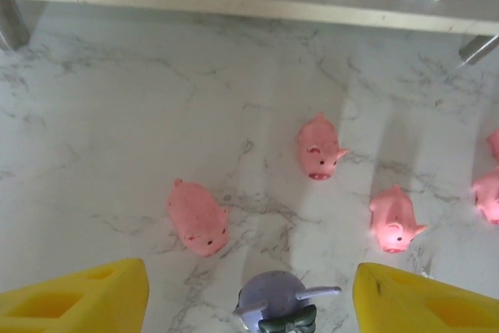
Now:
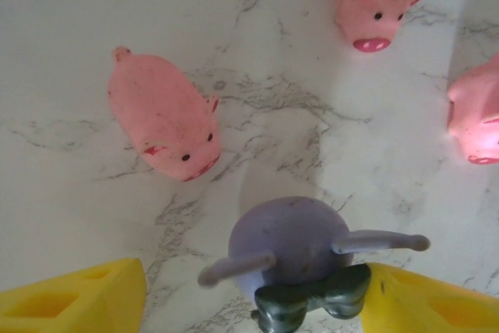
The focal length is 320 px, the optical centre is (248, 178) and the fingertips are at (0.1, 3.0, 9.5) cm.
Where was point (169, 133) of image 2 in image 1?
[202, 228]
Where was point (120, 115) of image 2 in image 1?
[175, 217]
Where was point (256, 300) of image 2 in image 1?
[259, 325]
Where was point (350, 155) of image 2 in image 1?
[307, 244]
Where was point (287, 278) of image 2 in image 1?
[274, 314]
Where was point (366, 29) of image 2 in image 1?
[316, 169]
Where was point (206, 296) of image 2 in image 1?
out of view
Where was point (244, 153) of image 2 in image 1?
[241, 241]
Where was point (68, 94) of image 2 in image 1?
[138, 200]
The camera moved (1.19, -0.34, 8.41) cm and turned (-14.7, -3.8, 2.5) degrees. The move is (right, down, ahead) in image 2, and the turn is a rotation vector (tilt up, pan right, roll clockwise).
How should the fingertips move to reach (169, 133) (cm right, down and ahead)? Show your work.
In image 1: (202, 228)
Lens distortion: small
Without the rotation = (202, 228) rotated by (14.7, 3.8, -2.5) degrees = (224, 147)
Disparity in x = 224 - 169 = 55 px
Pixels from centre = 224 - 248 = -24 px
Depth = (focal length * move right - pixels from centre * move ahead) / disparity = (320 * 1.19 - (-24) * 8.41) / 55 = (380.8 - (-201.84)) / 55 = 582.64 / 55 = 10.6 cm
Right of the camera = (x - centre x) * depth / focal length = (169 - 248) * 10.6 / 320 = -2.6 cm
Down from the camera = (y - centre y) * depth / focal length = (133 - 178) * 10.6 / 320 = -1.5 cm
From the fingertips = (right, down, depth) - fingertips = (-2.6, -1.5, 10.6) - (0.1, 3.0, 9.5) = (-2.7, -4.5, 1.1) cm
Would closing now pinch that exact spot? no
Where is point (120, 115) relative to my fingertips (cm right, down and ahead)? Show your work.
In image 1: (175, 217)
Lens distortion: small
Without the rotation = (175, 217) rotated by (14.7, 3.8, -2.5) degrees = (197, 137)
Disparity in x = 197 - 120 = 77 px
Pixels from centre = 197 - 248 = -51 px
Depth = (focal length * move right - pixels from centre * move ahead) / disparity = (320 * 1.19 - (-51) * 8.41) / 77 = (380.8 - (-428.91)) / 77 = 809.71 / 77 = 10.5 cm
Right of the camera = (x - centre x) * depth / focal length = (120 - 248) * 10.5 / 320 = -4.2 cm
Down from the camera = (y - centre y) * depth / focal length = (115 - 178) * 10.5 / 320 = -2.1 cm
From the fingertips = (right, down, depth) - fingertips = (-4.2, -2.1, 10.5) - (0.1, 3.0, 9.5) = (-4.3, -5.1, 1.0) cm
Would closing now pinch that exact spot? no
